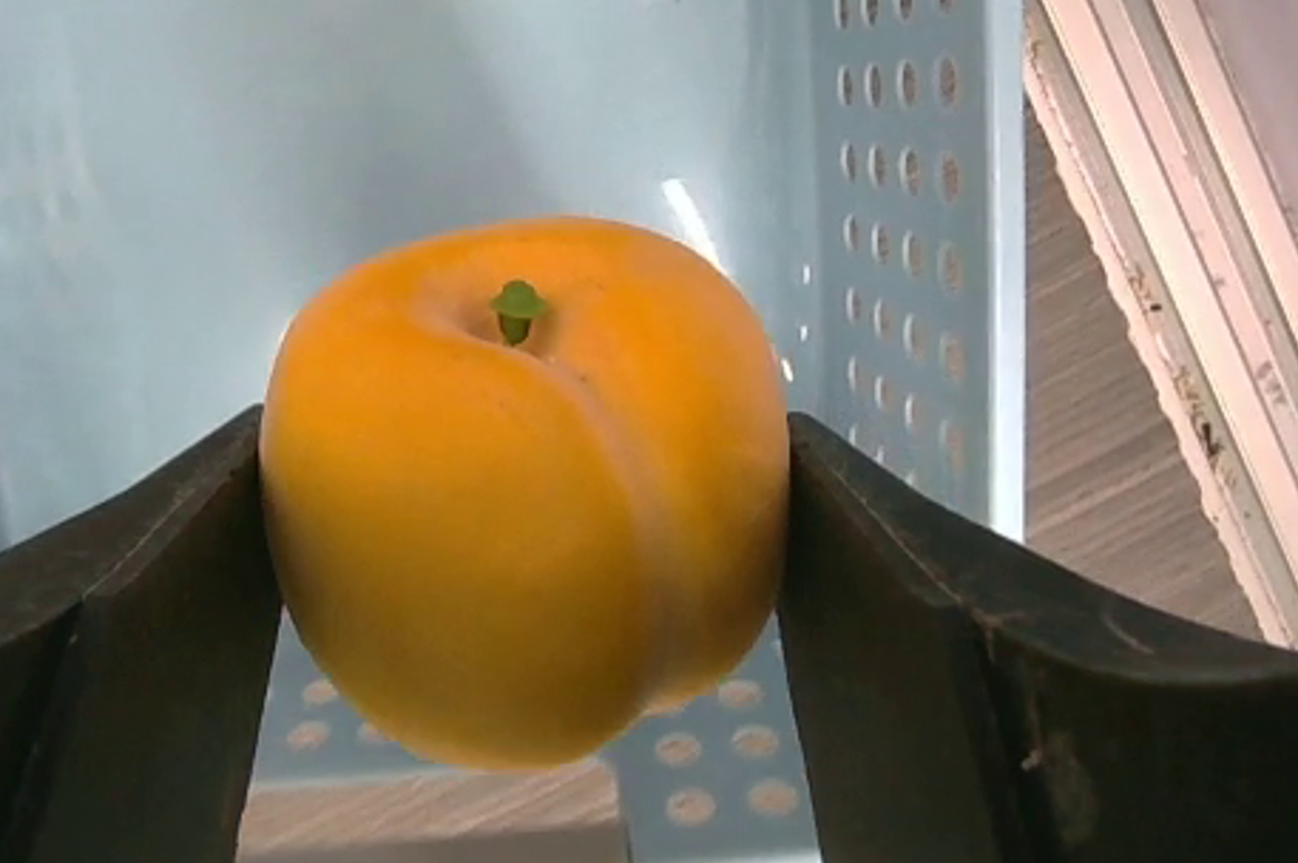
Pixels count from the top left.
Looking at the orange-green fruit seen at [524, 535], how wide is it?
That'd be about 5.7 centimeters.
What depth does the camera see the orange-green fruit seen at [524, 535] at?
10.7 centimeters from the camera.
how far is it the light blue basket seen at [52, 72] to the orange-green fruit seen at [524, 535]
Estimated: 17.9 centimeters.
